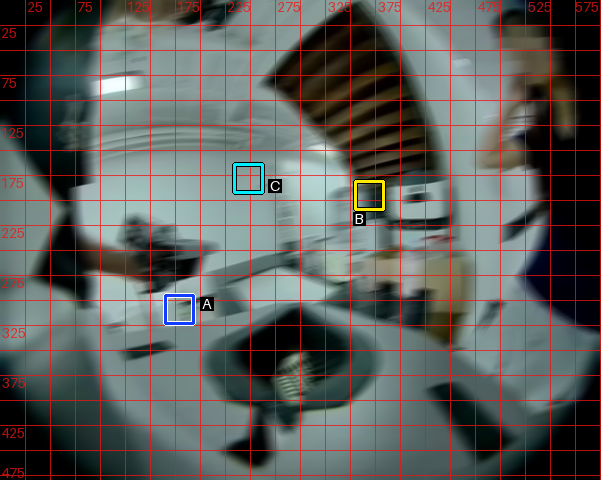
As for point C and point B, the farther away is point C.
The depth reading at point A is 5 feet.
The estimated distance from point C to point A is 8 feet.
